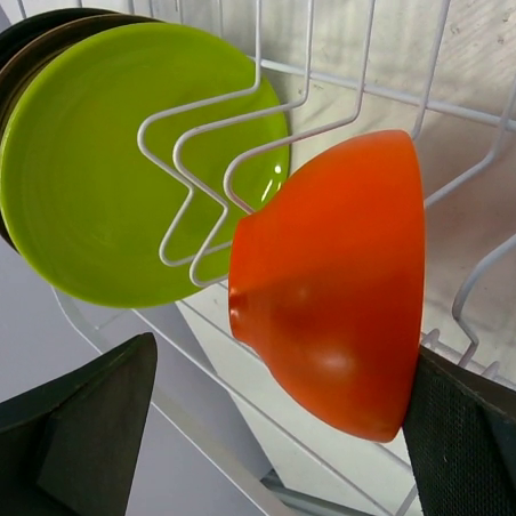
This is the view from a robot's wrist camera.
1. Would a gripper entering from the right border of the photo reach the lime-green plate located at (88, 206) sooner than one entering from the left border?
No
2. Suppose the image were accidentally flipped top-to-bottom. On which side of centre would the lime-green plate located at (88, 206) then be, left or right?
Left
